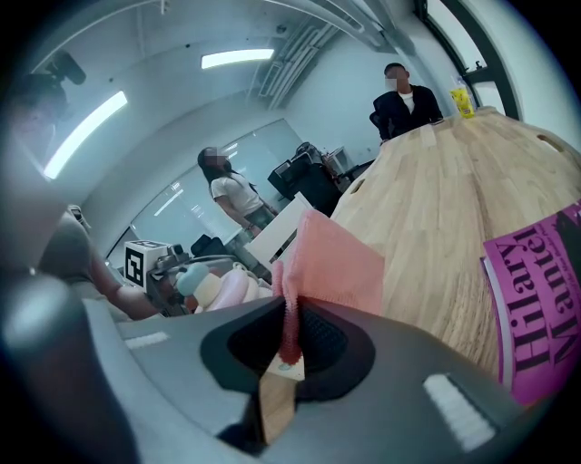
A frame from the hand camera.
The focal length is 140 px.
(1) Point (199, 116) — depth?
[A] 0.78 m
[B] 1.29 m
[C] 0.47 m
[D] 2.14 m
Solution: D
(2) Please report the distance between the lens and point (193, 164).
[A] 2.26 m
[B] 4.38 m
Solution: A
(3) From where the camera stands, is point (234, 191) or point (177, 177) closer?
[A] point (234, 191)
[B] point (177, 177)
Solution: A
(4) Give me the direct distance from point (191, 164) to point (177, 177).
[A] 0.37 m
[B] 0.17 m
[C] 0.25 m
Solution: A
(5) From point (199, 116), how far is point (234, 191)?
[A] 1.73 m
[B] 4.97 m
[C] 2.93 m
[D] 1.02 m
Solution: C
